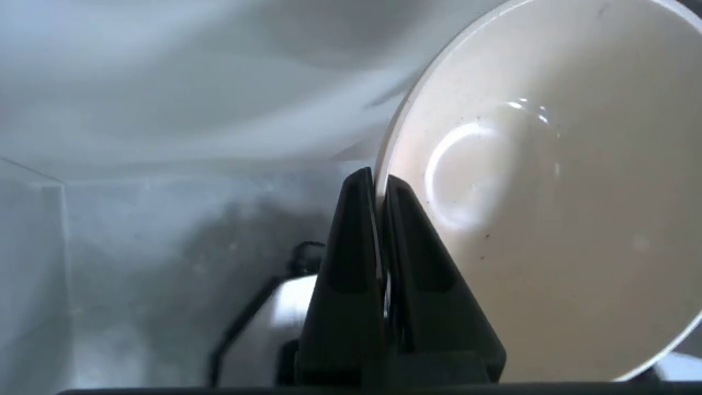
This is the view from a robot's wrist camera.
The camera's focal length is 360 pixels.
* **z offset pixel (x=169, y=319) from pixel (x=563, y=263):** 54 centimeters.
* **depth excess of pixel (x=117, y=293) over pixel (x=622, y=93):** 52 centimeters.
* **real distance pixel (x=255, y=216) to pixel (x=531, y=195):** 66 centimeters.
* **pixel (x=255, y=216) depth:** 77 centimeters.
